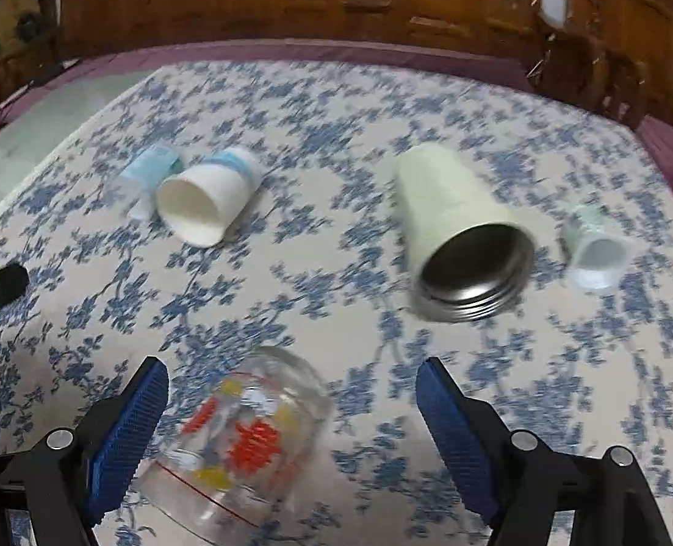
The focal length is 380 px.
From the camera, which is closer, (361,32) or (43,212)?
(43,212)

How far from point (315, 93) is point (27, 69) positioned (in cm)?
165.6

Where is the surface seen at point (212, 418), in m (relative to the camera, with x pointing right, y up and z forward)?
(-0.058, -0.070, 0.163)

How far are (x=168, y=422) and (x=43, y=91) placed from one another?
5.073ft

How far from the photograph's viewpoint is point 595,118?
1.797 feet

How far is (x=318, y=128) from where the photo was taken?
451 millimetres

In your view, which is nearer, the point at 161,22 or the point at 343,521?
the point at 343,521

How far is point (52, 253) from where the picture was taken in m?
0.306

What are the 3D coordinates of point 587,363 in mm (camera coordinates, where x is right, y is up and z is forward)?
(200, -71, 242)

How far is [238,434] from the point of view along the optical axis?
15.8cm

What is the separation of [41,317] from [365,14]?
4.142 ft

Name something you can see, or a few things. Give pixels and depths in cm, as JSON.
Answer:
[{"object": "table", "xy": [600, 404], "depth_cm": 21.9}]

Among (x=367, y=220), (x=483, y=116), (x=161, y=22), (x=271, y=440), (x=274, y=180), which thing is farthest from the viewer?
(x=161, y=22)

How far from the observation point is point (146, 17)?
116.1 cm

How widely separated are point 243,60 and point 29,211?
0.860m

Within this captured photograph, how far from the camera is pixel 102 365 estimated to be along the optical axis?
23.5 cm

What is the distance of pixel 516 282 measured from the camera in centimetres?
25.3

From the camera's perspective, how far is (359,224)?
1.097 feet
